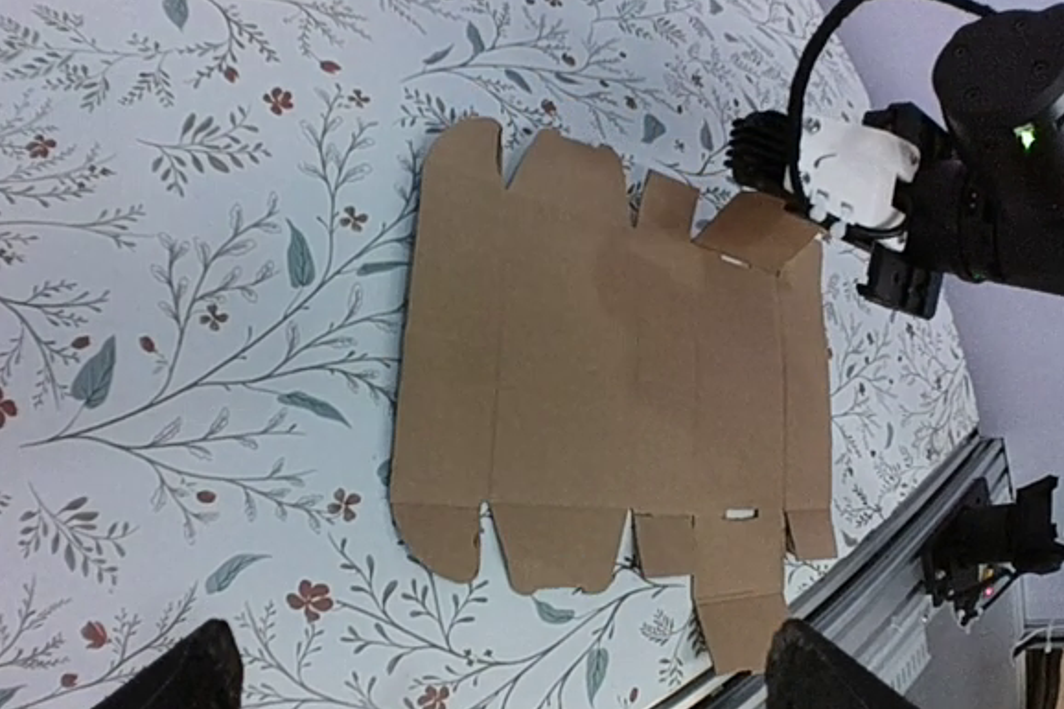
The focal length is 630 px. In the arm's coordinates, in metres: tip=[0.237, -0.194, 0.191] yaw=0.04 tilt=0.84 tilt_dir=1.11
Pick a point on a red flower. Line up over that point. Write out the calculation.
Red flower: pixel (313, 599)
Spot straight below the gripper: (299, 568)
Error right in the image ≈ 0.007 m
Error up in the image ≈ -0.013 m
Image right, in the arm's axes = (cos(yaw), sin(yaw)) = (cos(0.04), sin(0.04)) = (0.999, 0.040)
Image up, in the arm's axes = (-sin(yaw), cos(yaw)) = (-0.040, 0.999)
Move = error right × image right + error up × image up = 0.007 × (0.999, 0.040) + (-0.013) × (-0.040, 0.999) = (0.008, -0.013) m
Goal = tip + move = (0.237, -0.194) + (0.008, -0.013) = (0.245, -0.207) m
Length of the move = √(0.008² + (-0.013)²) = 0.015 m
Lined up to begin with (within 0.02 m)? 0.015 < 0.02, so yes
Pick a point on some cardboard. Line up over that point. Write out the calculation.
Cardboard: pixel (604, 369)
Spot straight below the gripper: (299, 568)
Error right in the image ≈ 0.165 m
Error up in the image ≈ 0.110 m
Image right, in the arm's axes = (cos(yaw), sin(yaw)) = (cos(0.04), sin(0.04)) = (0.999, 0.040)
Image up, in the arm's axes = (-sin(yaw), cos(yaw)) = (-0.040, 0.999)
Move = error right × image right + error up × image up = 0.165 × (0.999, 0.040) + 0.110 × (-0.040, 0.999) = (0.160, 0.116) m
Goal = tip + move = (0.237, -0.194) + (0.160, 0.116) = (0.397, -0.078) m
Length of the move = √(0.160² + 0.116²) = 0.198 m
Lined up to begin with (within 0.02 m)? 0.198 ≥ 0.02, so no
